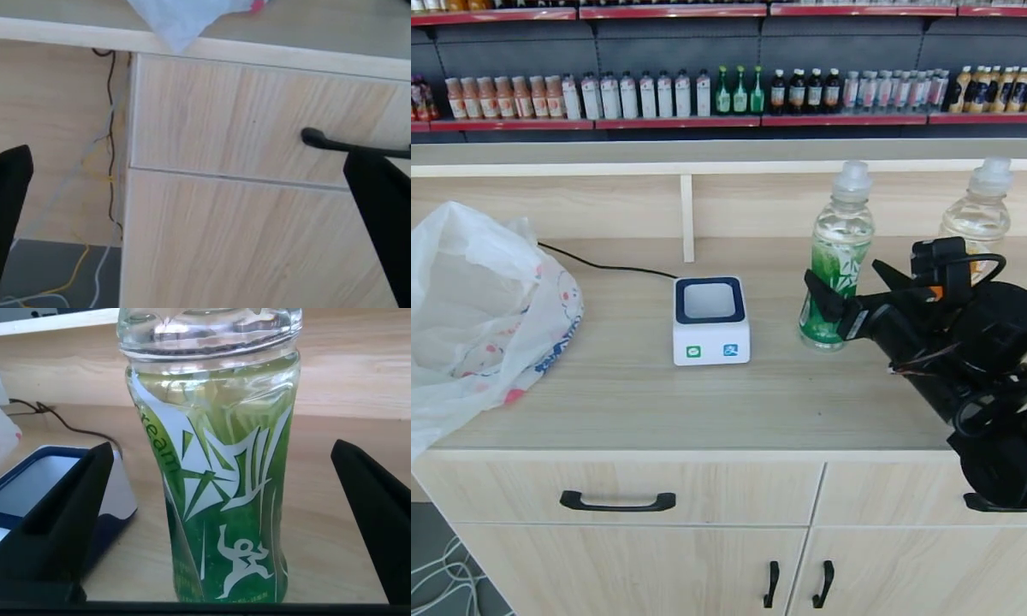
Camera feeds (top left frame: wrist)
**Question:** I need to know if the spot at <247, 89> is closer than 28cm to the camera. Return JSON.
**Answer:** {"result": false}

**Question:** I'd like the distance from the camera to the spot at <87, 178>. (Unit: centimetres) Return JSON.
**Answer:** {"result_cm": 109.2}

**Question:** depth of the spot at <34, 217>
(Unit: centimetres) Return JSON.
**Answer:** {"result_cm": 119.7}

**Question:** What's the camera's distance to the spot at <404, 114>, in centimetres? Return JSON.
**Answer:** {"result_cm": 40.3}

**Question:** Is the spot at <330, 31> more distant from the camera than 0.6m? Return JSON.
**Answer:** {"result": false}

